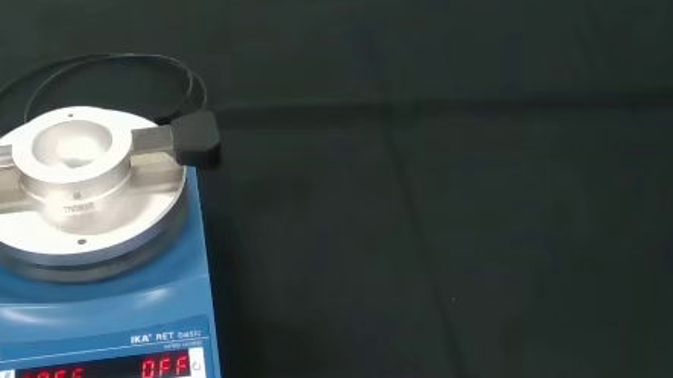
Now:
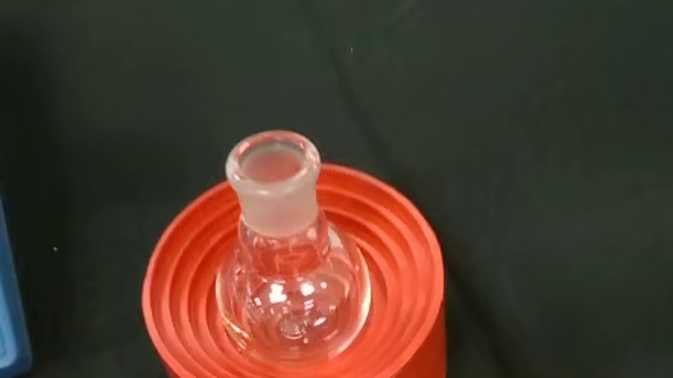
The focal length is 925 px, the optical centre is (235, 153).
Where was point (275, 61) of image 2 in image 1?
[400, 296]
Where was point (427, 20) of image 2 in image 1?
[508, 293]
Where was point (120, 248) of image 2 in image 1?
out of view
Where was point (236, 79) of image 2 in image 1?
[372, 303]
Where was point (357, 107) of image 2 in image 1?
[453, 346]
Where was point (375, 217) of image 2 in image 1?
out of view
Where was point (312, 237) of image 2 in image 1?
out of view
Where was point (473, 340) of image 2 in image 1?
out of view
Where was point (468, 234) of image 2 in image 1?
out of view
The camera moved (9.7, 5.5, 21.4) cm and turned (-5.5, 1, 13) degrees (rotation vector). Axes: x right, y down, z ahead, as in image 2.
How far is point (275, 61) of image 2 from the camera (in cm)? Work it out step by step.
Same point in image 1: (400, 296)
Lens distortion: small
With the camera's turn undone = (400, 296) rotated by (5.5, -1, -13) degrees = (400, 168)
Parallax in x = 400 - 275 = 125 px
Pixels from centre = 400 - 235 = 165 px
Depth = (focal length × move right - pixels from centre × move ahead) / parallax = (925 × 9.7 - 165 × 21.4) / 125 = (8972.5 - 3531) / 125 = 5441.5 / 125 = 43.5 cm
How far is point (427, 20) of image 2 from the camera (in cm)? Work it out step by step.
Same point in image 1: (508, 293)
Lens distortion: small
With the camera's turn undone = (508, 293) rotated by (5.5, -1, -13) degrees = (503, 141)
Parallax in y = 141 - 20 = 121 px
Pixels from centre = 141 - 153 = -12 px
Depth = (focal length × move down - pixels from centre × move ahead) / parallax = (925 × 5.5 - (-12) × 21.4) / 121 = (5087.5 - (-256.8)) / 121 = 5344.3 / 121 = 44.2 cm
